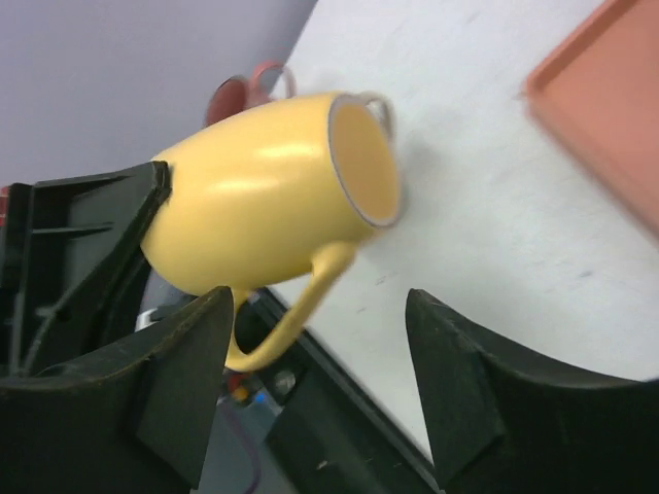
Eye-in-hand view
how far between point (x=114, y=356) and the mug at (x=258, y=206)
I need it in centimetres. 8.4
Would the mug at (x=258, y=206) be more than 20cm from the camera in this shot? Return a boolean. False
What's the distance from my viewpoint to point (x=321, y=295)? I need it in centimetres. 16.9
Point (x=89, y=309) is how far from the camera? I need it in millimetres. 189
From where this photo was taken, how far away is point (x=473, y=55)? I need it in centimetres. 44.3
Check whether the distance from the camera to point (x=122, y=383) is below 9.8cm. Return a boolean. True
